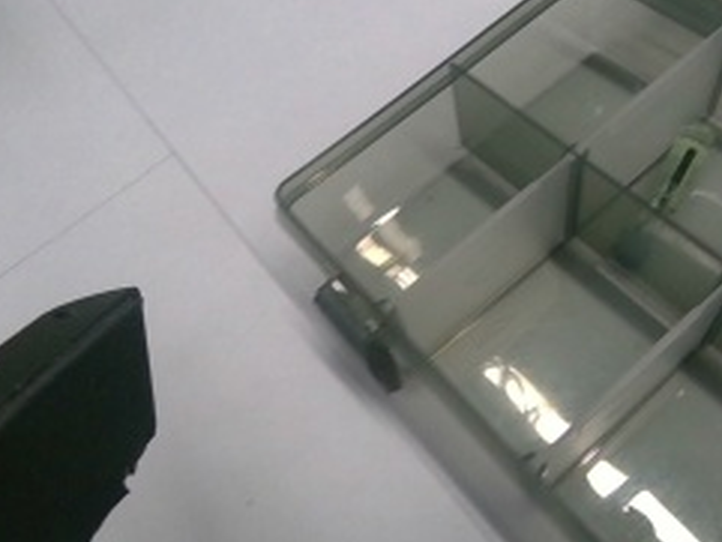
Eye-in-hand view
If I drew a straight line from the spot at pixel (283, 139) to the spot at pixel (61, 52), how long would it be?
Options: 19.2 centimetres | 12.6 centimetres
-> 12.6 centimetres
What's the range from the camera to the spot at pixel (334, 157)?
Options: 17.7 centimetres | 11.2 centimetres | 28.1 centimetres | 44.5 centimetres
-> 17.7 centimetres
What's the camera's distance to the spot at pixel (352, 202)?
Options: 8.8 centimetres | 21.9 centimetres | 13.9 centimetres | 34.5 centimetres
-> 21.9 centimetres
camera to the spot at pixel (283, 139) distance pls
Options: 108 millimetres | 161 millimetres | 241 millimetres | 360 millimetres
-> 241 millimetres
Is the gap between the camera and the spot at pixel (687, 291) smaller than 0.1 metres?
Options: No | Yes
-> No
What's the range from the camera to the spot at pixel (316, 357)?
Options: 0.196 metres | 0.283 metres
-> 0.196 metres
